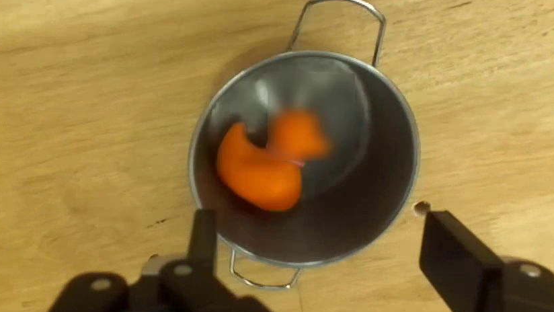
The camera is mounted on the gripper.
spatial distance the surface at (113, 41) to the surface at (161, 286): 169 millimeters.
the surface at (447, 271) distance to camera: 150 millimeters.
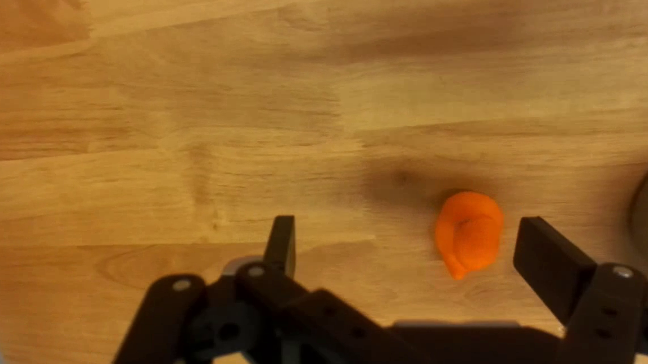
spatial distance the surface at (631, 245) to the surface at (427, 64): 160 millimeters.
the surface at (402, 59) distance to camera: 232 millimeters.
